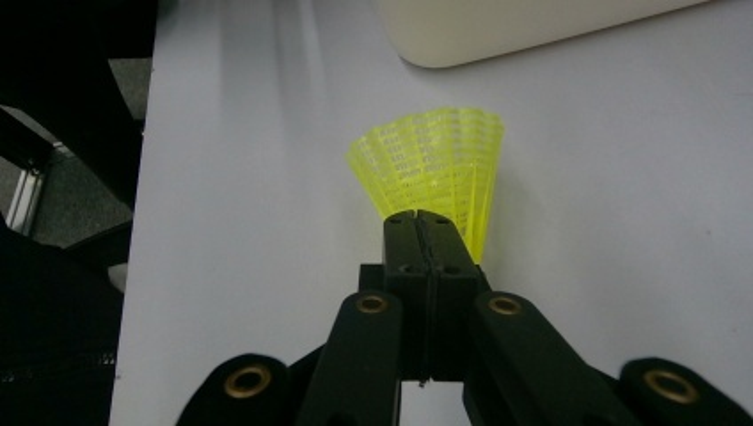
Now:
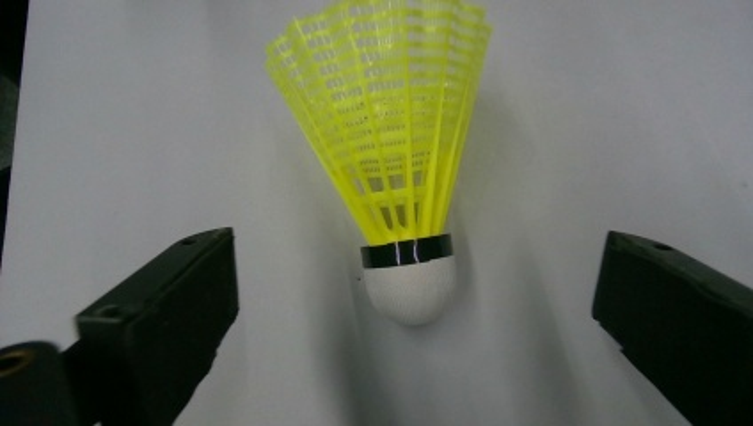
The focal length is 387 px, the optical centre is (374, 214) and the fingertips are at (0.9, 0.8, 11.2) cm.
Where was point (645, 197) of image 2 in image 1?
[632, 243]
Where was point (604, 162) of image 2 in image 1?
[597, 218]
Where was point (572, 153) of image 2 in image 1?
[572, 212]
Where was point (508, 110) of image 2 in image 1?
[520, 182]
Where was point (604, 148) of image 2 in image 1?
[596, 208]
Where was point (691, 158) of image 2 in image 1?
[664, 214]
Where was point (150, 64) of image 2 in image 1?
[241, 156]
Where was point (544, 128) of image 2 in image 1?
[548, 195]
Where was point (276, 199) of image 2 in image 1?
[342, 254]
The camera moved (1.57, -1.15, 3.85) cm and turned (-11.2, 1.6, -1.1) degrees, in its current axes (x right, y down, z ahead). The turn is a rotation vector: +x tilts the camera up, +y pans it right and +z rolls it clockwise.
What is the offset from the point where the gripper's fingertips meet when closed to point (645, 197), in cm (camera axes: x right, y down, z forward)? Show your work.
In image 1: (632, 243)
Lens distortion: small
Without the rotation = (632, 243) rotated by (11.2, -1.6, 1.1) degrees = (618, 172)
Shift in x = 618 − 645 = -27 px
Pixels from centre = 618 − 374 = 244 px
Depth = (focal length × move right − pixels from centre × move ahead) ÷ shift = (387 × 1.57 − 244 × 3.85) ÷ (-27) = (607.59 − 939.4) ÷ (-27) = -331.81 ÷ (-27) = 12.3 cm
Right of the camera = (x − centre x) × depth ÷ focal length = (645 − 374) × 12.3 ÷ 387 = 8.6 cm
Down from the camera = (y − centre y) × depth ÷ focal length = (197 − 214) × 12.3 ÷ 387 = -0.5 cm
From the fingertips = (right, down, depth) − fingertips = (8.6, -0.5, 12.3) − (0.9, 0.8, 11.2) = (7.7, -1.3, 1.1) cm
Between the fingers? no
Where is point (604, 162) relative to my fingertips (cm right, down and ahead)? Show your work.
In image 1: (597, 218)
Lens distortion: small
Without the rotation = (597, 218) rotated by (11.2, -1.6, 1.1) degrees = (587, 146)
Shift in x = 587 − 604 = -17 px
Pixels from centre = 587 − 374 = 213 px
Depth = (focal length × move right − pixels from centre × move ahead) ÷ shift = (387 × 1.57 − 213 × 3.85) ÷ (-17) = (607.59 − 820.05) ÷ (-17) = -212.46 ÷ (-17) = 12.5 cm
Right of the camera = (x − centre x) × depth ÷ focal length = (604 − 374) × 12.5 ÷ 387 = 7.4 cm
Down from the camera = (y − centre y) × depth ÷ focal length = (162 − 214) × 12.5 ÷ 387 = -1.7 cm
From the fingertips = (right, down, depth) − fingertips = (7.4, -1.7, 12.5) − (0.9, 0.8, 11.2) = (6.5, -2.5, 1.3) cm
Between the fingers? no
